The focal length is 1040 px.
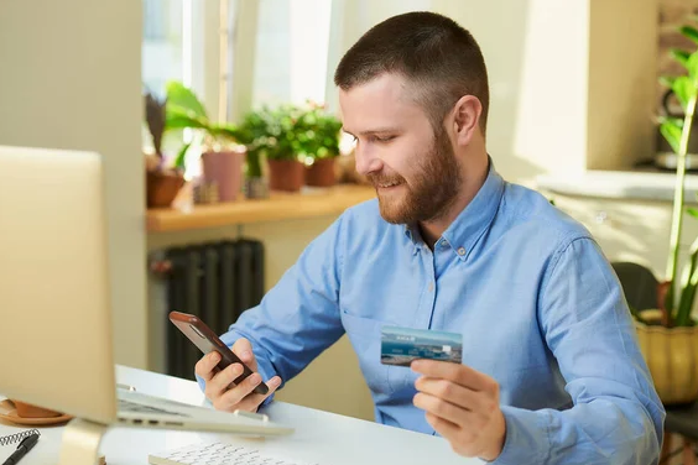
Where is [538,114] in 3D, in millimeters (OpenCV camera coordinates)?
(704, -438, 3866)

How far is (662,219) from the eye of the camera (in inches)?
135

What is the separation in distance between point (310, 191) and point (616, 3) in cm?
132

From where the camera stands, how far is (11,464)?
1.43m

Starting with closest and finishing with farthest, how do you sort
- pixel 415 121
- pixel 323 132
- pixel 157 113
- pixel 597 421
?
pixel 597 421
pixel 415 121
pixel 157 113
pixel 323 132

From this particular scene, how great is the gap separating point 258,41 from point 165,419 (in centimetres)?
288

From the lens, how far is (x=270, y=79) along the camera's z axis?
397 centimetres

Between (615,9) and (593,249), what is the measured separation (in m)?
2.44

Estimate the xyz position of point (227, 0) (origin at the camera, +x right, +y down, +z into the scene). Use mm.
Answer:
(-435, -827, 3719)

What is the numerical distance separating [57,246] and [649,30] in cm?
338

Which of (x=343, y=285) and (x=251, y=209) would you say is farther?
(x=251, y=209)

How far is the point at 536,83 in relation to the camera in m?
3.86

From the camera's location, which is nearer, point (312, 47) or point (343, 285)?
point (343, 285)

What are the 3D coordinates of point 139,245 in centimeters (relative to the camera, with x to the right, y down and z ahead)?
(-60, 4, 300)

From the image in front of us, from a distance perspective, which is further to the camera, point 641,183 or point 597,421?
point 641,183

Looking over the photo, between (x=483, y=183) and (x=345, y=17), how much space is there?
255cm

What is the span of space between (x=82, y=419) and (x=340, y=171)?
2958 mm

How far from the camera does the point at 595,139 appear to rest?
3.81m

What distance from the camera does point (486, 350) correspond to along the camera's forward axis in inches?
64.4

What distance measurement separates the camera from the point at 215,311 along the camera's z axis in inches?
131

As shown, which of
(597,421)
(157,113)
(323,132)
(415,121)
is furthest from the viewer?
(323,132)

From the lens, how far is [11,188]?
112 centimetres

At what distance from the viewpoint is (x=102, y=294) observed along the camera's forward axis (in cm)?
108
